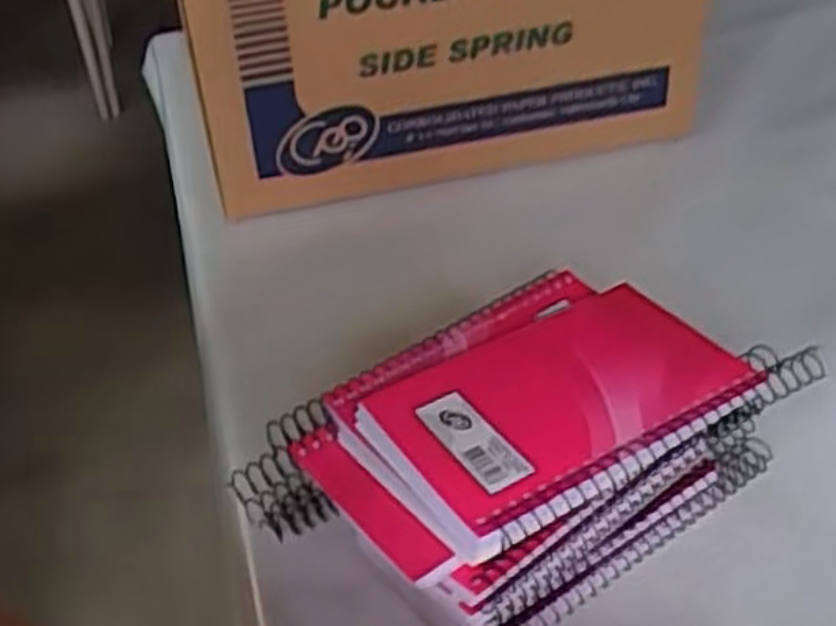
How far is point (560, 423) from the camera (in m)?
0.39
